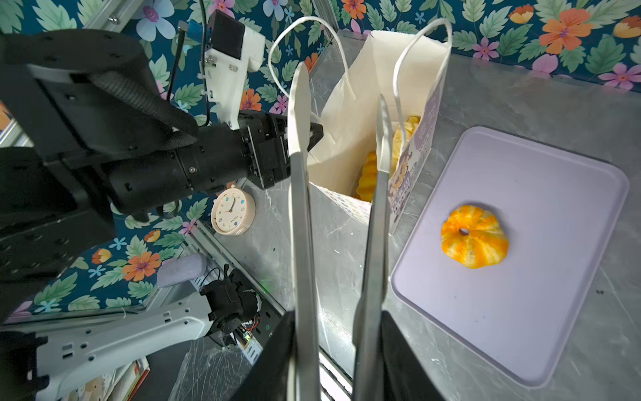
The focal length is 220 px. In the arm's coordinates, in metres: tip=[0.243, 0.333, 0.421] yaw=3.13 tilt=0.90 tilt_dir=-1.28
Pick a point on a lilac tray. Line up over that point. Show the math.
Lilac tray: at (508, 306)
Where the gripper would land: (333, 322)
Offset right in the image: about 0.172 m
Offset up in the image: about -0.019 m (as if seen from straight overhead; perspective puts the point's pixel above the landing spot)
Image right, in the arm's axes = (cos(yaw), sin(yaw)) = (cos(3.13), sin(3.13)) = (-1.000, 0.012)
Image up, in the arm's axes = (-sin(yaw), cos(yaw)) = (-0.012, -1.000)
Move = offset right * image right + offset up * image up = 0.172 * (-1.000, 0.012) + (-0.019) * (-0.012, -1.000) = (-0.172, 0.021) m
Target = tip + move = (0.243, 0.333) + (-0.172, 0.021) = (0.071, 0.354) m
Distance to move = sqrt((-0.172)^2 + 0.021^2) = 0.173 m
Lined up to begin with (within 0.02 m)? 0.173 >= 0.02, so no
